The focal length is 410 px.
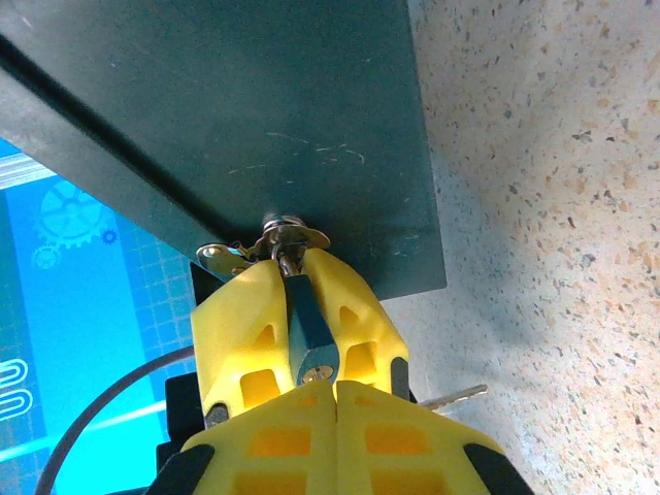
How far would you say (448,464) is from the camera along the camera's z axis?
59 mm

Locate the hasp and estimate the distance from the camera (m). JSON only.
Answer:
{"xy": [290, 238], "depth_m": 0.110}

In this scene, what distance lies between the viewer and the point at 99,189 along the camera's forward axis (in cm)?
8.4

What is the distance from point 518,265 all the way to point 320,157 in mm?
107

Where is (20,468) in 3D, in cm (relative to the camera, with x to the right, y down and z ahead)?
(-52.9, 36.9, 68.0)

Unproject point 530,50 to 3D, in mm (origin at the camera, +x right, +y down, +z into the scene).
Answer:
(57, -58, 115)

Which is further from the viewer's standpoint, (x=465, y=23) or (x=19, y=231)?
(x=19, y=231)

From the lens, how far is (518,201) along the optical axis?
0.14m

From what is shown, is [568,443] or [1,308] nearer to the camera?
[568,443]

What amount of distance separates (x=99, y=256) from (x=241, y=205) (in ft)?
2.55

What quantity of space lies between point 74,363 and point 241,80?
0.82 metres

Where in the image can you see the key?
[457,395]

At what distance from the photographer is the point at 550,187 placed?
0.12 meters

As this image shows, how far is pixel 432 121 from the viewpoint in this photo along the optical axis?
19.8 centimetres

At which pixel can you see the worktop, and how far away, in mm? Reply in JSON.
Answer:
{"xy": [547, 206], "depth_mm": 129}

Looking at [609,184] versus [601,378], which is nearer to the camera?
[609,184]

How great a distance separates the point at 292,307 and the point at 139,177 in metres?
0.04

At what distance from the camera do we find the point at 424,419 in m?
0.07

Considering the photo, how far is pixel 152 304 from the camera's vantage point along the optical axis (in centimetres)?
74.0

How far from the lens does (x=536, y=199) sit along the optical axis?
133 mm

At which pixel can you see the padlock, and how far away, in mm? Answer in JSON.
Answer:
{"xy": [307, 330], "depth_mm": 96}

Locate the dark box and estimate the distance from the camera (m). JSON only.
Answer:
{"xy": [237, 124], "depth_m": 0.073}
